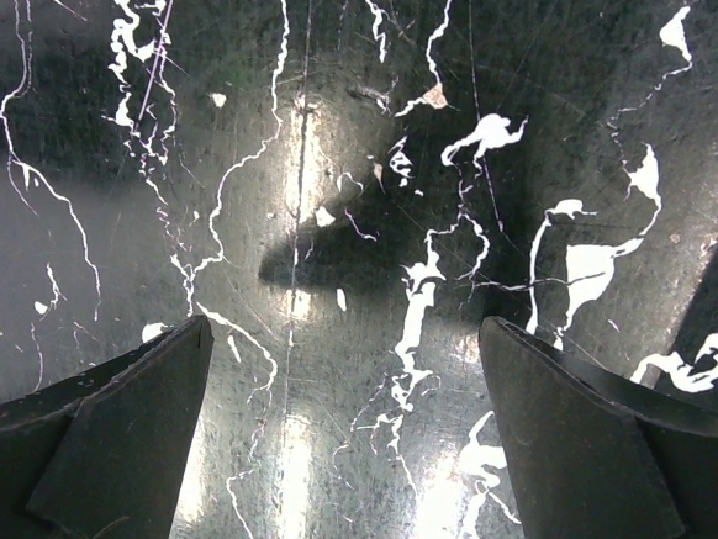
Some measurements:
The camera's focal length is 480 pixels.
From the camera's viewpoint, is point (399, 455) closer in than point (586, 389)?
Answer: no
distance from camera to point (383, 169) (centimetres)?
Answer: 14 centimeters
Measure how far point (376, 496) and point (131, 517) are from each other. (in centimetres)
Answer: 12 centimeters
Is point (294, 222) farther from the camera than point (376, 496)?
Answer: no
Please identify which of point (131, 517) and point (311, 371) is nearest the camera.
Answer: point (131, 517)
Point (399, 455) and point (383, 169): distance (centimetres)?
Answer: 11 centimeters
